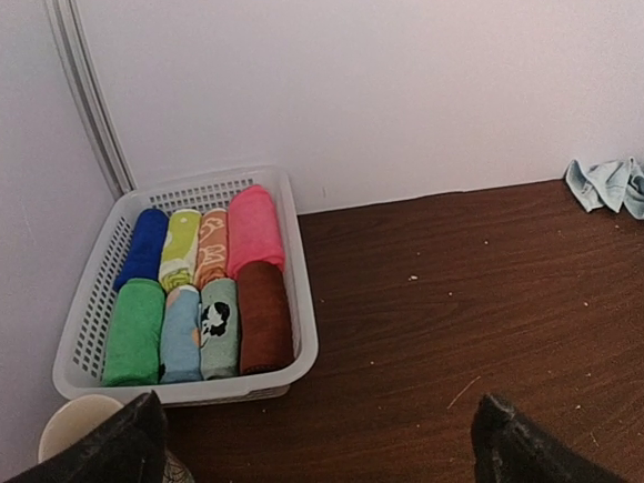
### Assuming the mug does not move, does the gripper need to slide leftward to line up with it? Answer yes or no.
yes

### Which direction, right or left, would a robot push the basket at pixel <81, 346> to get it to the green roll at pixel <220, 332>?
right

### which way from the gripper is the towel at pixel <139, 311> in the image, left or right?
left

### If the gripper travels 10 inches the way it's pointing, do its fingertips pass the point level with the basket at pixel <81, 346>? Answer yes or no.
yes

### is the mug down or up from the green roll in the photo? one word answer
down

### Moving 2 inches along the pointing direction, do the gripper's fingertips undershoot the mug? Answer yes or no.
yes

